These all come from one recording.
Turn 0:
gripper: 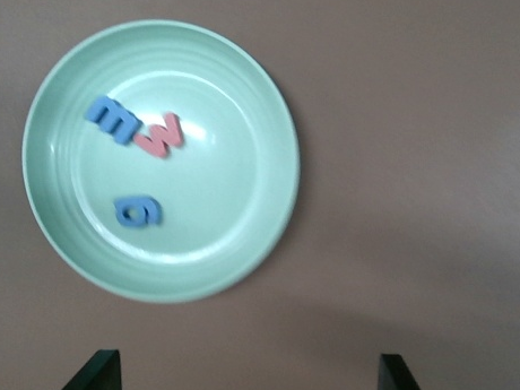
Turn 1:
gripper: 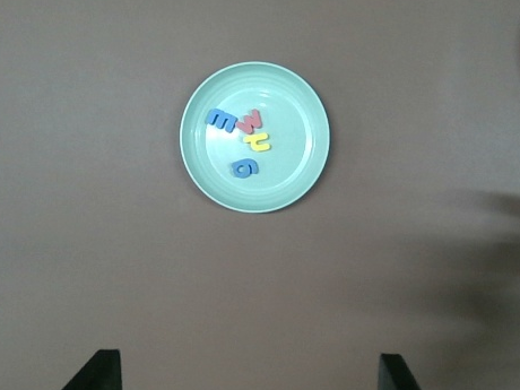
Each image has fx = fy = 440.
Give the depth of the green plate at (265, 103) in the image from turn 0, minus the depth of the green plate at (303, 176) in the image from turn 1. -283 mm
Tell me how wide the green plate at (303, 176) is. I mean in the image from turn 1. 201 mm
